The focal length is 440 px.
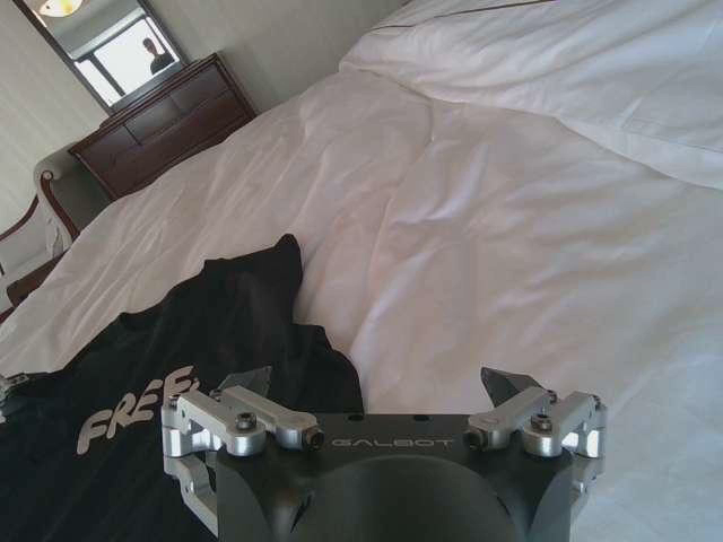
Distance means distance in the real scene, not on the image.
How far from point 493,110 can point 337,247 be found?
11.76 inches

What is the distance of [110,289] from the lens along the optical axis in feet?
2.714

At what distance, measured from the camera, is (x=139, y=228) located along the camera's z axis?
3.641 feet

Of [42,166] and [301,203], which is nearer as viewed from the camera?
[301,203]

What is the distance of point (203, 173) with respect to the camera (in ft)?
4.174

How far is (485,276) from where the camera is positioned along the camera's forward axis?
37.4 centimetres

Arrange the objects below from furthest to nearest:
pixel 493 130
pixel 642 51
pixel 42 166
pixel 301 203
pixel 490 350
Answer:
pixel 42 166 → pixel 301 203 → pixel 493 130 → pixel 642 51 → pixel 490 350

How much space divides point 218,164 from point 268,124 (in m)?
0.222

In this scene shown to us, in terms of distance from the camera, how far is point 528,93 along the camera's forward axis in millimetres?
518

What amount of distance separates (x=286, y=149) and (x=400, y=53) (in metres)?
0.363

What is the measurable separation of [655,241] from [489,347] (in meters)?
0.141

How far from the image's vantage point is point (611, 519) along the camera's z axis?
210mm

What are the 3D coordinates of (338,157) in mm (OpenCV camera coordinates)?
(-32, -205, 772)

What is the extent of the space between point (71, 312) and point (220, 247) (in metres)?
0.406

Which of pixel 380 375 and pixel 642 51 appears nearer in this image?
pixel 380 375

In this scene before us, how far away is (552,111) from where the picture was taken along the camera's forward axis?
0.475 m

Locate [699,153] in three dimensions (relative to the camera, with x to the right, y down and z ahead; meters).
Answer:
(0.246, -0.088, 0.315)

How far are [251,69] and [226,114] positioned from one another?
0.592 m

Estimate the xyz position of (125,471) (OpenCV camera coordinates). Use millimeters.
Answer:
(-219, 187, 416)

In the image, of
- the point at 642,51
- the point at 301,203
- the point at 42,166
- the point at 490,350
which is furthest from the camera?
the point at 42,166

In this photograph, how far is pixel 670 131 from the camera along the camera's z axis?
34.0 cm

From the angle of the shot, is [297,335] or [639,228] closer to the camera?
[639,228]

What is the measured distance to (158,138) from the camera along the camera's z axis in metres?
2.943
